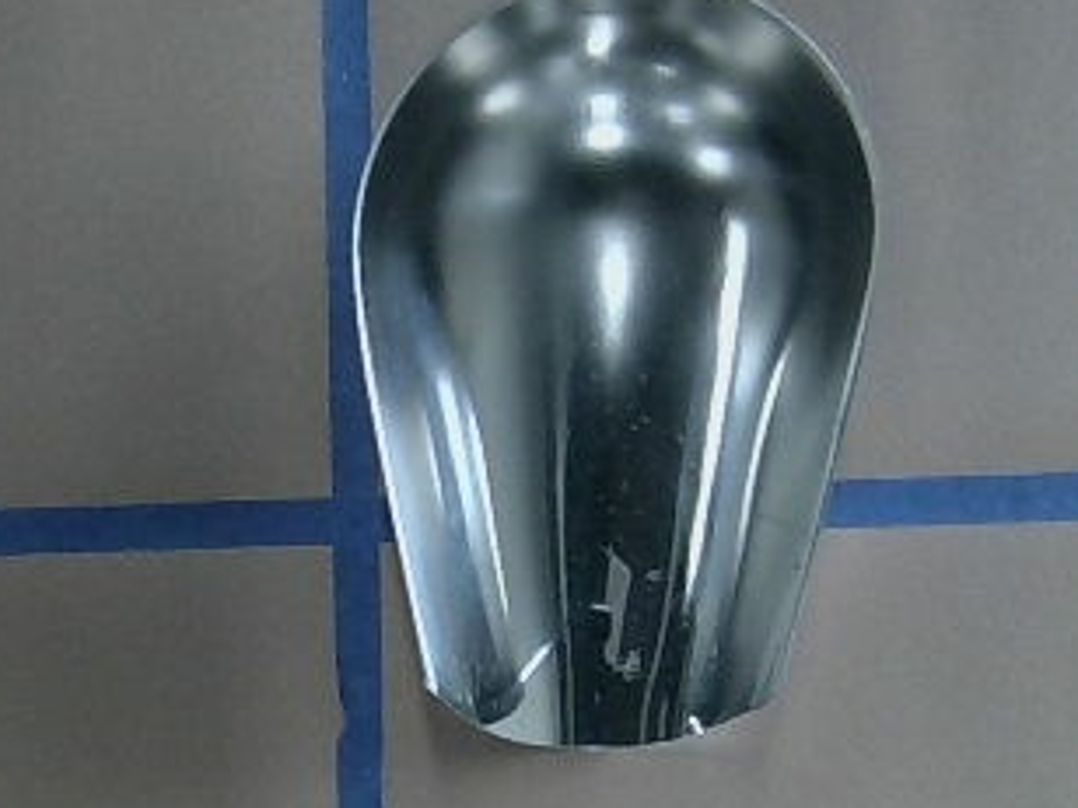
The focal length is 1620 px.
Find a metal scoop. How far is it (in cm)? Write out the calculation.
Location: (614, 410)
Edges: (355, 281), (869, 281)
Size in pixels = 869 - 355 = 514 px
Physical size ≈ 9.6 cm
Depth = focal length * physical size / size in pixels = 1620 * 9.6 / 514 = 30.3 cm
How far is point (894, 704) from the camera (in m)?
0.34
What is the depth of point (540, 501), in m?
0.32
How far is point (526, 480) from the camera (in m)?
0.32
